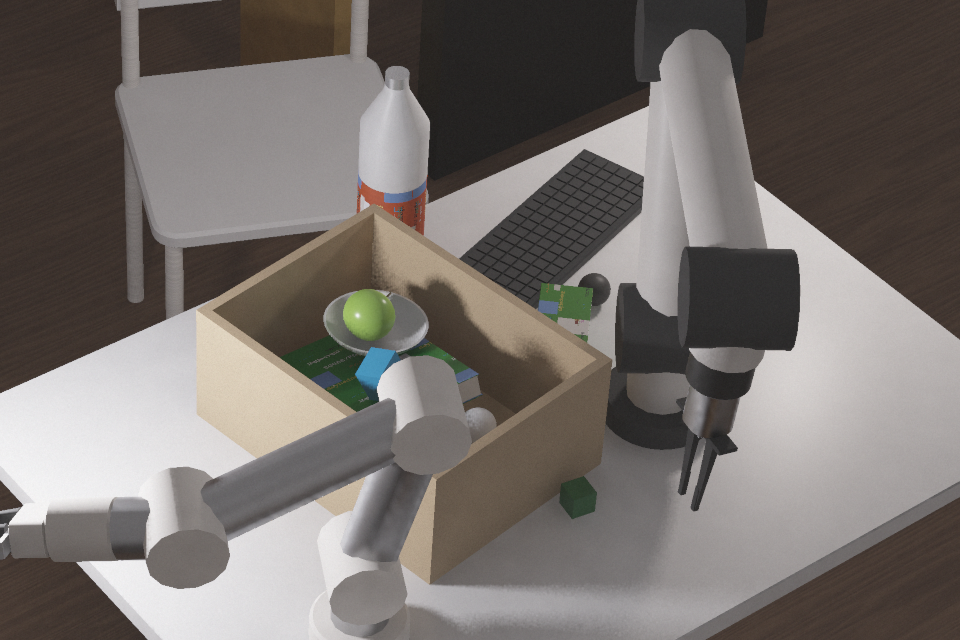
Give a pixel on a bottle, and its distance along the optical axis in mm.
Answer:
(394, 152), 3903 mm

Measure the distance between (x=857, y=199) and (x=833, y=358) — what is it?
176.4 cm

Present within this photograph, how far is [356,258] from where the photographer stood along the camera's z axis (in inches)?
154.02

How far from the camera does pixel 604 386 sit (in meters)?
3.725

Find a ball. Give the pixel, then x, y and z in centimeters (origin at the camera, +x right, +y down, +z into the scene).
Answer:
(597, 286), at (15.1, -4.3, 401.2)

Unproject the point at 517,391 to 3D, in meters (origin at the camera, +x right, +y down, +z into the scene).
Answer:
(0.046, 0.088, 3.849)

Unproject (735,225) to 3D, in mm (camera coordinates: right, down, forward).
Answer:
(277, -102, 3392)

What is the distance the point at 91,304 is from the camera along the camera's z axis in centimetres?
537.7

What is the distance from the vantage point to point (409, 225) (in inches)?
157.05

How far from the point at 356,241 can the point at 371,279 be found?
0.275 ft

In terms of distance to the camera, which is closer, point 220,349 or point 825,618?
point 220,349

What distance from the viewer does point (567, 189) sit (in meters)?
4.194

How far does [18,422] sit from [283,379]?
1.210ft

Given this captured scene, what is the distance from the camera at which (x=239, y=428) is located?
12.426 feet

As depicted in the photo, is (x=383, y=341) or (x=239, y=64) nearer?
(x=383, y=341)

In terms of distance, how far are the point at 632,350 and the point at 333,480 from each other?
57.4 centimetres

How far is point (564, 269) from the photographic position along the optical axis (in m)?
4.072

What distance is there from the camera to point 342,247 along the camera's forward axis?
3876 mm

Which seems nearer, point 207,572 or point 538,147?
point 207,572
